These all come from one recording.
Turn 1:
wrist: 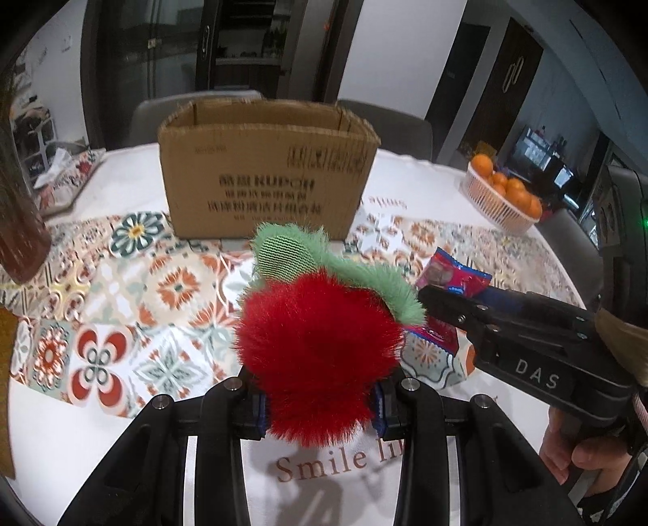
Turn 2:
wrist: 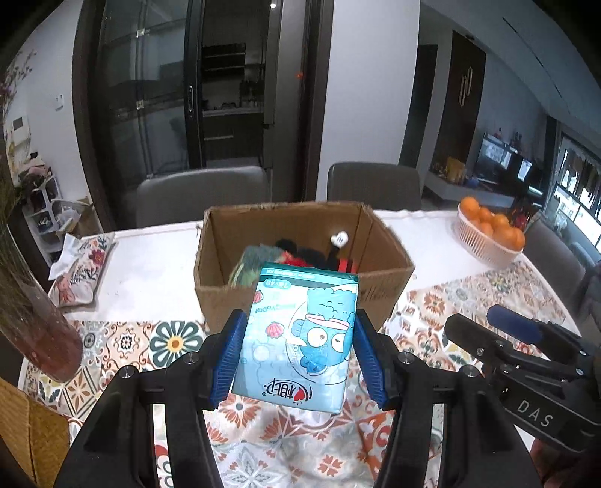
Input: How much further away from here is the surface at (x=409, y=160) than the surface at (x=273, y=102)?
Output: 138.6 cm
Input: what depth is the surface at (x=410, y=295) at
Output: 39.6 cm
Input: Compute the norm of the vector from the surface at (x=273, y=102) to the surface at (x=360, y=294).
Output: 143.7 cm
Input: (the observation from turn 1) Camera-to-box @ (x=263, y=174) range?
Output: 23.5 cm
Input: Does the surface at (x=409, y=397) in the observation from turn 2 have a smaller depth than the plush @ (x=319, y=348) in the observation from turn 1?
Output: Yep
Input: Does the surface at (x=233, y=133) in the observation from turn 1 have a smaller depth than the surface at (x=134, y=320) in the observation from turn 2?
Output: Yep
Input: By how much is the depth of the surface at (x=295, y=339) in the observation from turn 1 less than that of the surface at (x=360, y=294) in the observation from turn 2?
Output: 15.7 cm
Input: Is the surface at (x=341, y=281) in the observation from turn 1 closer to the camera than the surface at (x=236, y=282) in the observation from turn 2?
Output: Yep
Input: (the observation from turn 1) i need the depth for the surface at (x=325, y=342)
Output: 7.6 cm
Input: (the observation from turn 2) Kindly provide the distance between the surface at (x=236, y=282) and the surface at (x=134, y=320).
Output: 21.6 cm
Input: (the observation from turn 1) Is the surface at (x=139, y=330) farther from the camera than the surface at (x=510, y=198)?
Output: Nope
